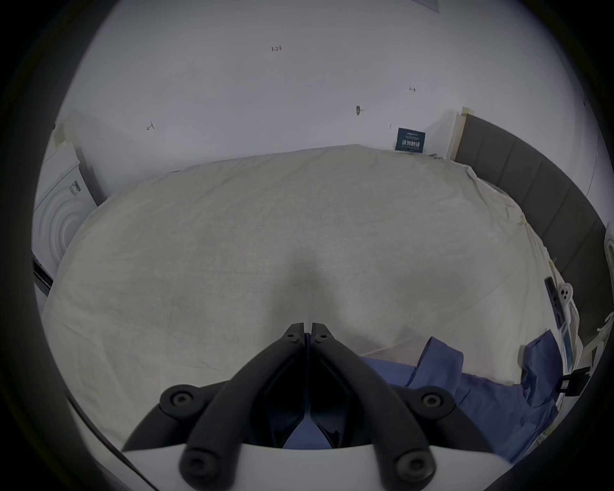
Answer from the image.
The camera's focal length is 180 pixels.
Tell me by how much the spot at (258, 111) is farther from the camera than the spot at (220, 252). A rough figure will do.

Around 30 centimeters

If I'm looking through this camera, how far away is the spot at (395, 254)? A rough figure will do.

Around 29 centimeters

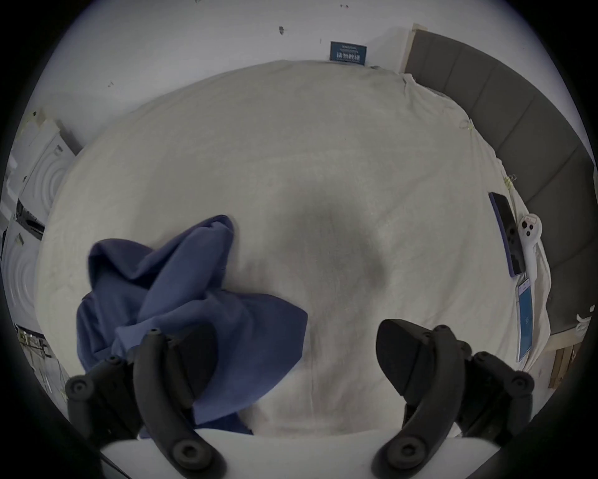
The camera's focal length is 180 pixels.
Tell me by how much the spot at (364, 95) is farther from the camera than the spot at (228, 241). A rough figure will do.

Around 14 centimeters

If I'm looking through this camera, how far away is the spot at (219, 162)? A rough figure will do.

Around 22 centimeters

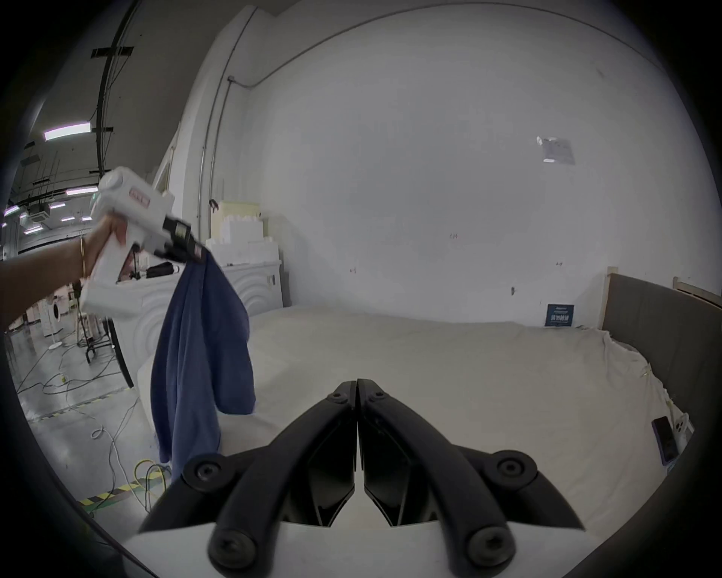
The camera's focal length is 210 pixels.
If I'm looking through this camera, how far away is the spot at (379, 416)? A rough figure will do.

Around 7 centimeters

